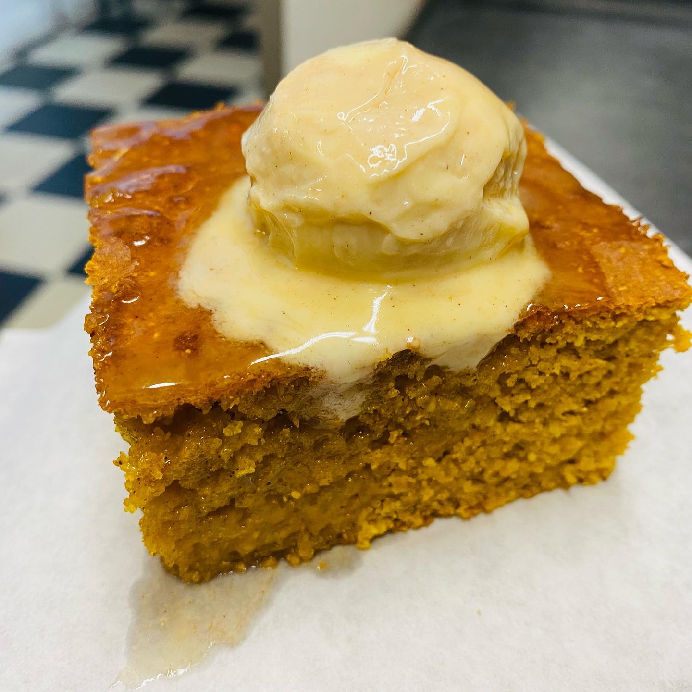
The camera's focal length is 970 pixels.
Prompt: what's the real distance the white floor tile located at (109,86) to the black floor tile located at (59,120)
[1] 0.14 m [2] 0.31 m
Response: 2

